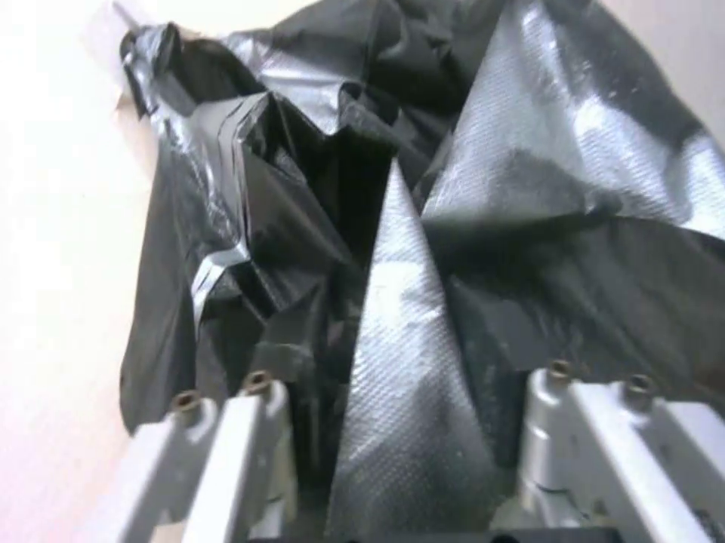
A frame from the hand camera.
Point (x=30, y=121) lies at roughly 23.5 cm from the camera.
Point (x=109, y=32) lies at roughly 23.7 cm from the camera.
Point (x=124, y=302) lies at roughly 22.0 cm from the camera.
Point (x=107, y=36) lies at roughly 23.7 cm from the camera.
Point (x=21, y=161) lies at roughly 23.0 cm from the camera.
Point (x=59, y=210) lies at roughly 22.6 cm from the camera.
